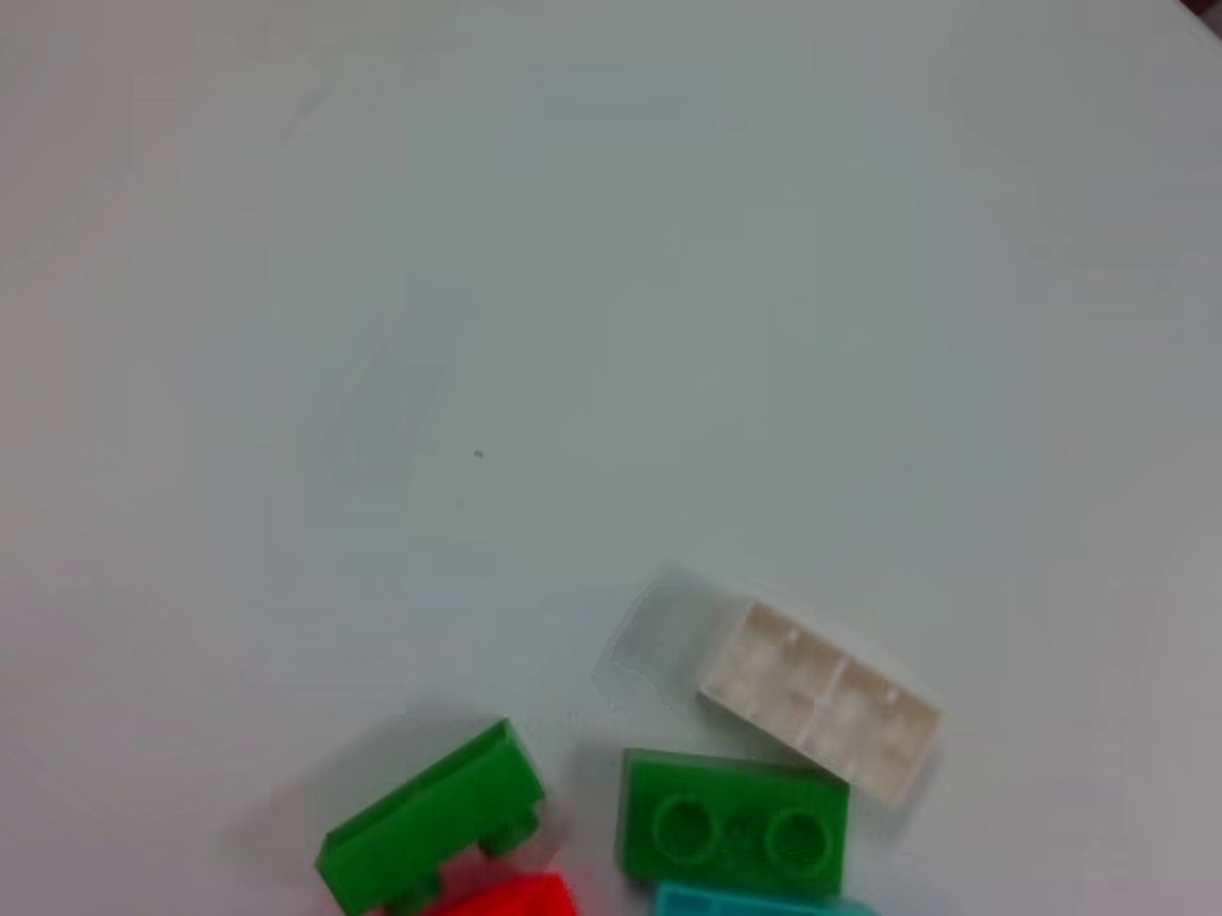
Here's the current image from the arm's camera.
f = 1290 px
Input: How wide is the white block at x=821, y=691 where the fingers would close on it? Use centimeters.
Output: About 1.5cm.
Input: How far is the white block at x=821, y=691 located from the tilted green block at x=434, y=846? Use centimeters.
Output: About 5.7cm apart.
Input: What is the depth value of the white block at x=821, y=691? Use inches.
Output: Close to 7.2in.
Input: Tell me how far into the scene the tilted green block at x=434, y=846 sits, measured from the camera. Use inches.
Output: Its depth is about 6.9in.
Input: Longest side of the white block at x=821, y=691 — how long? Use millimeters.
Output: Best guess, 32mm.
